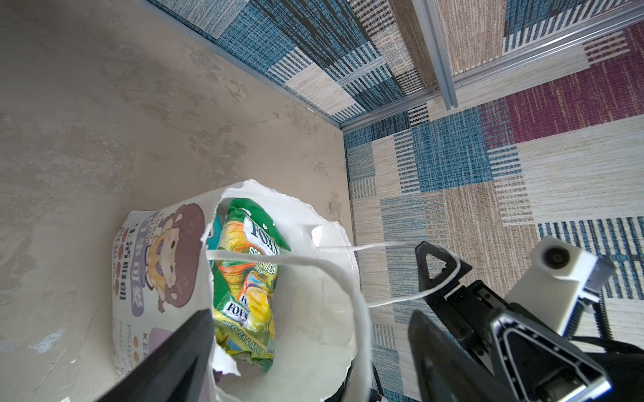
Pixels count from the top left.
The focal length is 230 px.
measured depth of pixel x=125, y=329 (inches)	8.8
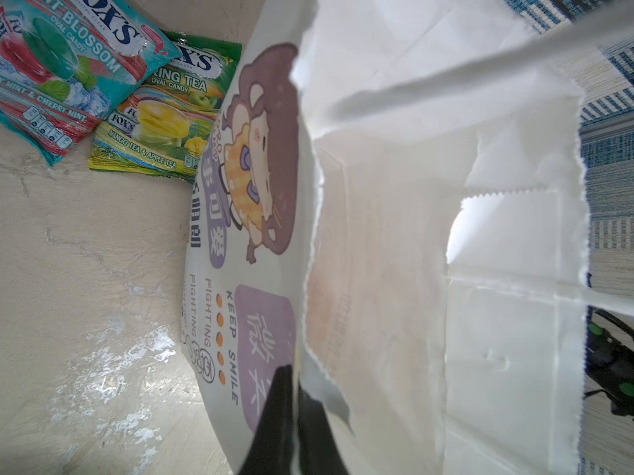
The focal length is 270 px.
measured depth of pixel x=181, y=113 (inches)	10.6
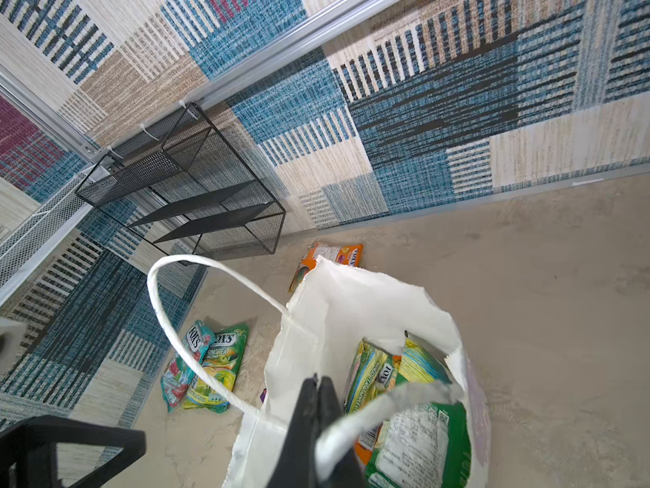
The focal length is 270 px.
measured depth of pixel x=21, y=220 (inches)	22.1
